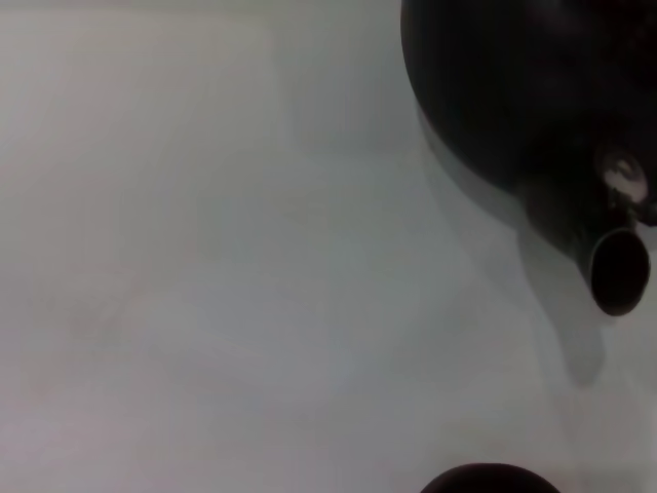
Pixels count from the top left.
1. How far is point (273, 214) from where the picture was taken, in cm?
Maybe 22.2 cm.
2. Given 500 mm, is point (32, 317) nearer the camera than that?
Yes
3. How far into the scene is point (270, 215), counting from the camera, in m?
Its depth is about 0.221 m.
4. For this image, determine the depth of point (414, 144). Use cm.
Close to 23.3 cm.
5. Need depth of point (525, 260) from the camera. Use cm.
The camera is 22.3 cm from point (525, 260).
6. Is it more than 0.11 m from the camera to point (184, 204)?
Yes
